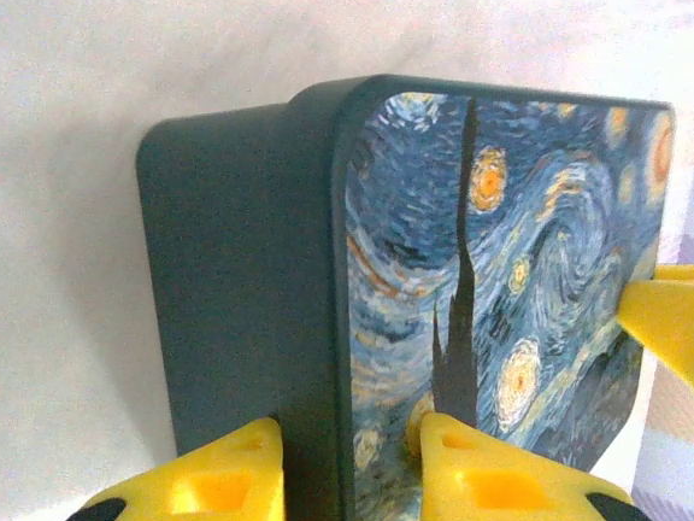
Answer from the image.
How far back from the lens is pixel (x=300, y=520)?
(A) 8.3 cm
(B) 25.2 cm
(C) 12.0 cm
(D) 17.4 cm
(A)
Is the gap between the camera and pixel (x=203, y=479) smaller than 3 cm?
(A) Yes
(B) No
(B)
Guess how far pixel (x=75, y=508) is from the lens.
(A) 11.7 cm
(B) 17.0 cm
(A)
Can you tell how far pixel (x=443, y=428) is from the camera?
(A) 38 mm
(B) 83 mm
(B)
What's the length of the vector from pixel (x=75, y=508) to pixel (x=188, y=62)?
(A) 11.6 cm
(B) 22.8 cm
(A)
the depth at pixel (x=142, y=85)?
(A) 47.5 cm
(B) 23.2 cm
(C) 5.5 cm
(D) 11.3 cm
(D)
